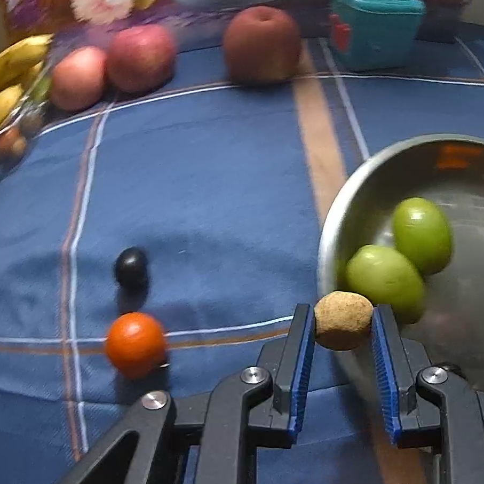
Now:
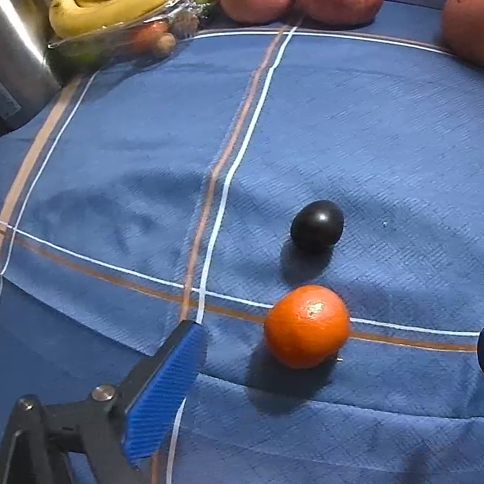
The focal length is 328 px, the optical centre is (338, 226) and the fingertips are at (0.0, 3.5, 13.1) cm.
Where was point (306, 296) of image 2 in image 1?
[122, 322]
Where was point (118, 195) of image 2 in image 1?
[7, 284]
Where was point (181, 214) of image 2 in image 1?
[50, 286]
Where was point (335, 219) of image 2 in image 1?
[140, 259]
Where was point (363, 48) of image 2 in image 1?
[162, 106]
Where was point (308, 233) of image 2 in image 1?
[125, 275]
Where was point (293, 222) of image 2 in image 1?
[114, 270]
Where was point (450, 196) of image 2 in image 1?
[234, 212]
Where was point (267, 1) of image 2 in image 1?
[85, 88]
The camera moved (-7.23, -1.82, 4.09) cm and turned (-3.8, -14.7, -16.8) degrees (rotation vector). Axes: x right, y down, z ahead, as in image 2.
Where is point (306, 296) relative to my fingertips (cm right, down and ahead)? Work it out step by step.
In image 1: (122, 322)
Lens distortion: too large to triangulate
Estimated depth ≈ 13.2 cm
Right of the camera = (x - centre x) * depth / focal length = (306 - 338) * 13.2 / 328 = -1.3 cm
Down from the camera = (y - centre y) * depth / focal length = (296 - 226) * 13.2 / 328 = 2.8 cm
Offset = (right, down, depth) - fingertips = (-1.3, 2.8, 13.2) - (0.0, 3.5, 13.1) = (-1.3, -0.7, 0.1) cm
Would the fingertips close on that exact spot? yes
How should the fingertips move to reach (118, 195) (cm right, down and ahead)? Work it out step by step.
In image 1: (7, 284)
Lens distortion: too large to triangulate
Estimated depth ≈ 18.2 cm
Right of the camera ≈ -14.6 cm
Down from the camera ≈ -2.1 cm
Offset = (right, down, depth) - fingertips = (-14.6, -2.1, 18.2) - (0.0, 3.5, 13.1) = (-14.6, -5.6, 5.1) cm
Would the fingertips close on that exact spot? no
